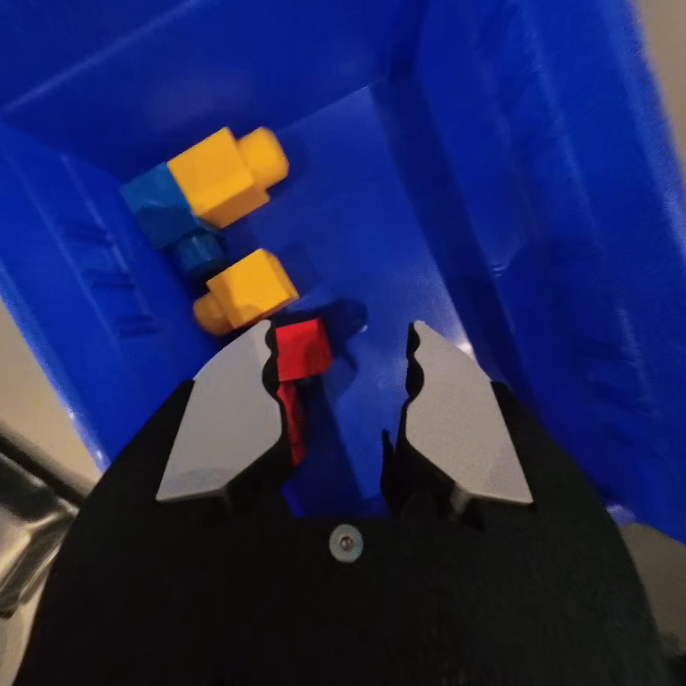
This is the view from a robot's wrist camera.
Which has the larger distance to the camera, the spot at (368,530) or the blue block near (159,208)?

That's the blue block near (159,208).

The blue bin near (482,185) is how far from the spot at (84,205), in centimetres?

Roughly 20cm in a straight line.

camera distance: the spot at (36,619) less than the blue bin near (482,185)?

yes

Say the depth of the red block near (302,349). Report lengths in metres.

The depth is 0.16m.

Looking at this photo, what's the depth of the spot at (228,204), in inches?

6in from the camera.

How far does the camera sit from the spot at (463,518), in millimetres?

About 64mm from the camera.

